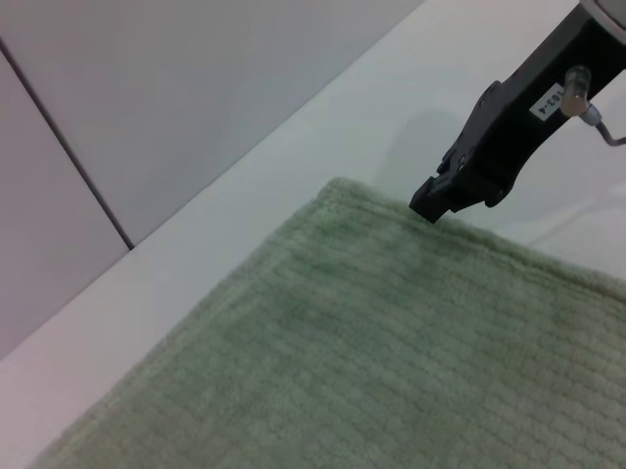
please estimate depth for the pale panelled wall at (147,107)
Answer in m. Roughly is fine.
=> 0.39 metres
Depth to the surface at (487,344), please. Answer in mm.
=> 317 millimetres
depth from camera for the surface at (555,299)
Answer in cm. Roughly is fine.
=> 33 centimetres
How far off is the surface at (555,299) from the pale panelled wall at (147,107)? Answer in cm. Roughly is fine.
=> 28 centimetres
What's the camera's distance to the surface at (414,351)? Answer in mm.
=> 323 millimetres
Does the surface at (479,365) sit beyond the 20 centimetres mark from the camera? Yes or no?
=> Yes
